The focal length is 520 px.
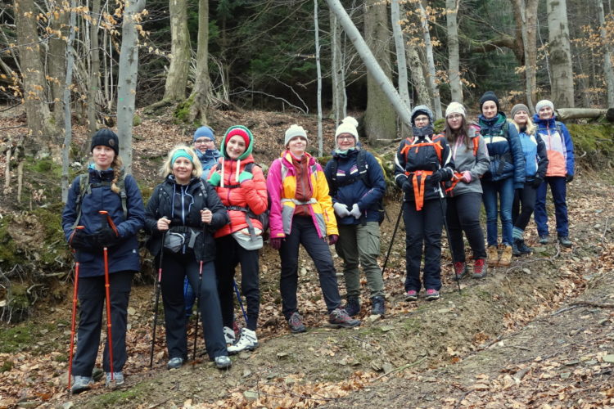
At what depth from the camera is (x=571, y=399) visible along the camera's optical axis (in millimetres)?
3783

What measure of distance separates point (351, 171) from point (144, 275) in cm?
313

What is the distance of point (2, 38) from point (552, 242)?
54.4 feet

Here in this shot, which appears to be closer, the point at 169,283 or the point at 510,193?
the point at 169,283

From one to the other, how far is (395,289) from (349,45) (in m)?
14.4

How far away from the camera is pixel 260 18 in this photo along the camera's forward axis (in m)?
19.6

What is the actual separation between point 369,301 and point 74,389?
12.2 feet

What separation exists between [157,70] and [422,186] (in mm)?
16361

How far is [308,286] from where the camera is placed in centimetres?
779

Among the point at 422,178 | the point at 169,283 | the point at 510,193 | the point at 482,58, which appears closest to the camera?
the point at 169,283

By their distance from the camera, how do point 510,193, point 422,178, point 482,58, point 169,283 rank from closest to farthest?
point 169,283 → point 422,178 → point 510,193 → point 482,58

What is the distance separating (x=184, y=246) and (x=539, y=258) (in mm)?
5504

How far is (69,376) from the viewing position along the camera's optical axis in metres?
5.14

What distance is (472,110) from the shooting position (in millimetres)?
25031

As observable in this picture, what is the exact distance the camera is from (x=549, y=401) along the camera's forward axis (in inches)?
151

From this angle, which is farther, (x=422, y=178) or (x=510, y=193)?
(x=510, y=193)

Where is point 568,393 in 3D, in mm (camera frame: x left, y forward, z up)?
(-1944, 3867, -1409)

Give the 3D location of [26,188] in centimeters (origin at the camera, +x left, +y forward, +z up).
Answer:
(516, 958, 29)

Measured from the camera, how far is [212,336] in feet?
16.7

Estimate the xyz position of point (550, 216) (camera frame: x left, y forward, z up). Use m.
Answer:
(-5.12, 10.95, -0.25)

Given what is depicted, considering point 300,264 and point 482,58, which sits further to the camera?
point 482,58

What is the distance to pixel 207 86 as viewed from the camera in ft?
48.6

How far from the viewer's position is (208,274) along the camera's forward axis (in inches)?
206
